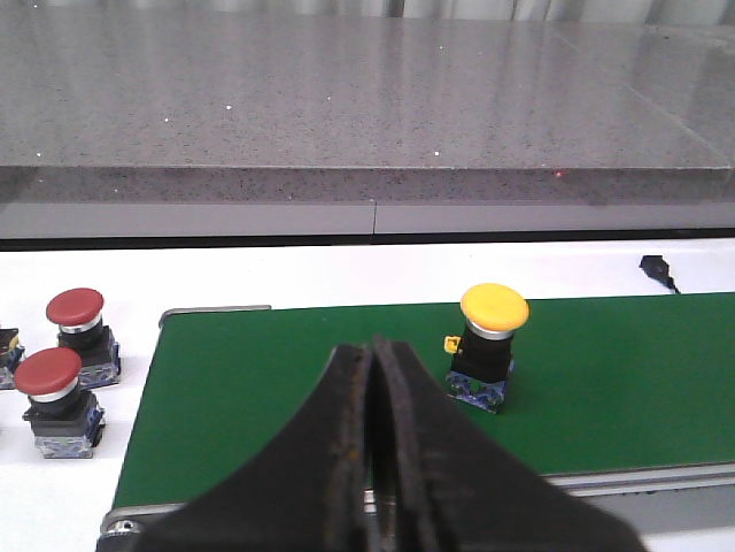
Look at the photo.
To centre the yellow button at pixel x=496, y=307 in a zoomed-in view, which direction should the image itself be dragged, right or left?
=> Left.
Suppose the image is mirrored across its horizontal midline. Is the yellow button at pixel x=496, y=307 then left or right of centre?
=> Right.
Pulling the red button at pixel x=47, y=370 to centre it in the picture: is the leading edge its right or left side?
=> Right.
If you cut the photo in half but wanted to keep the red button at pixel x=47, y=370, which half would you throw away, right or left?
=> Right.
